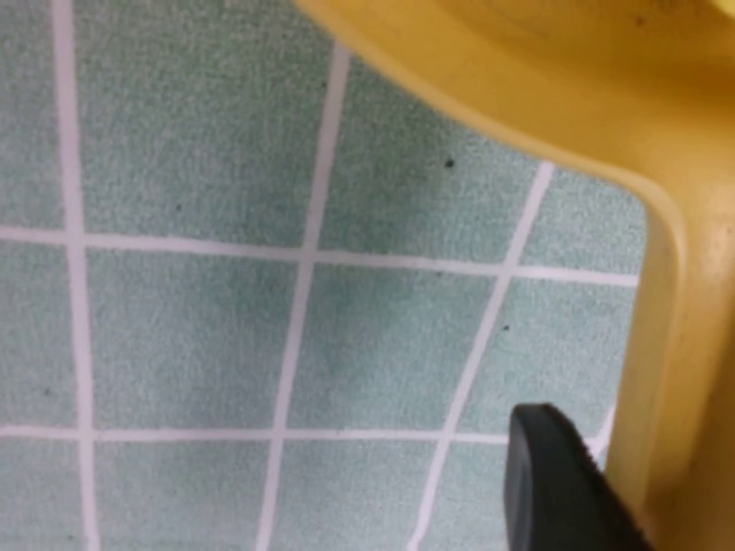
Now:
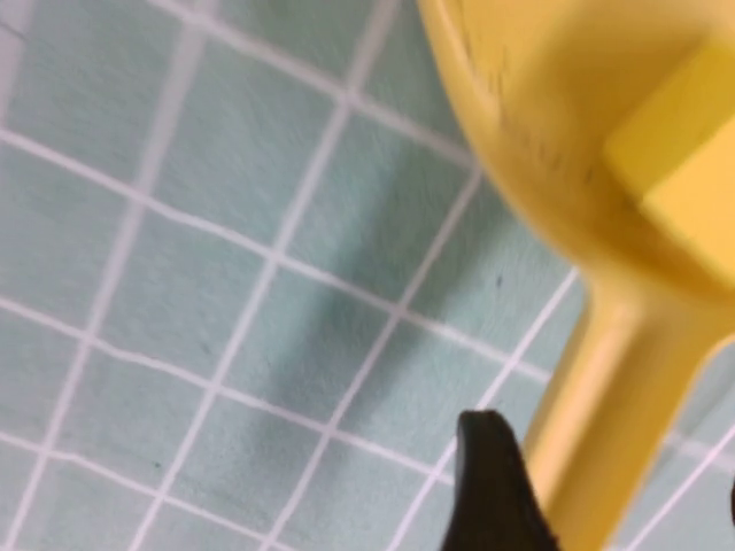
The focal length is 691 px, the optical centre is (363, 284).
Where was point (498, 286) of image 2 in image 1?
[451, 171]
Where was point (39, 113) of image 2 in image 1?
out of view
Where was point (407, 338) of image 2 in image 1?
[337, 288]
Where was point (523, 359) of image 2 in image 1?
[523, 262]
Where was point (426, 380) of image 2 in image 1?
[388, 333]
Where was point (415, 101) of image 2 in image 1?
out of view
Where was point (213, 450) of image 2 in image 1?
[131, 503]
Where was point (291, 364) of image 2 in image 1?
[182, 373]
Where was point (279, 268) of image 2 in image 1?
[90, 250]
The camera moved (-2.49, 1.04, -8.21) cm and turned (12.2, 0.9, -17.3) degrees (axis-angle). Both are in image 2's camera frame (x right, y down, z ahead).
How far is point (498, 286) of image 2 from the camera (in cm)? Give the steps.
Match in image 1: (451, 171)
Lens distortion: small
Corrected for the turn = (451, 171) rotated by (-12.2, -0.9, 17.3) degrees = (447, 346)
Parallax in y = 346 - 286 = 60 px
Pixels from centre = 346 - 284 = 62 px
Depth = (focal length · move down - pixels from centre · move ahead) / parallax = (691 · 1.04 - 62 · (-8.21)) / 60 = (718.64 - (-509.02)) / 60 = 1227.66 / 60 = 20.5 cm
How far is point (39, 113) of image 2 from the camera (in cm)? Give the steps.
Match in image 1: out of view, so can't triangulate
Estimated depth ≈ 18.3 cm
